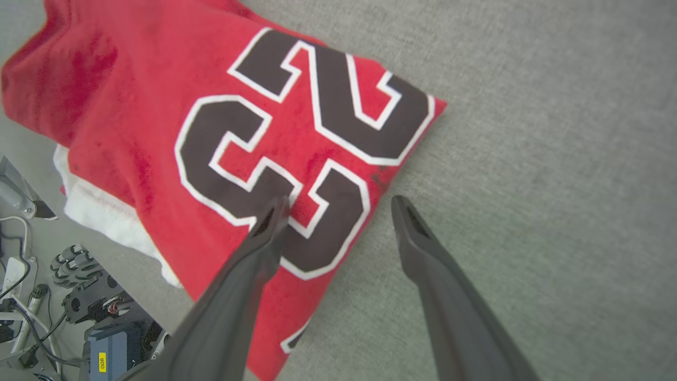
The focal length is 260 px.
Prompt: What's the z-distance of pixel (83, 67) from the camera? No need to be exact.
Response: 149 mm

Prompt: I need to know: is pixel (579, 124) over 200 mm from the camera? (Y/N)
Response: N

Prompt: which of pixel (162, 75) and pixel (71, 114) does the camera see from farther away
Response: pixel (71, 114)

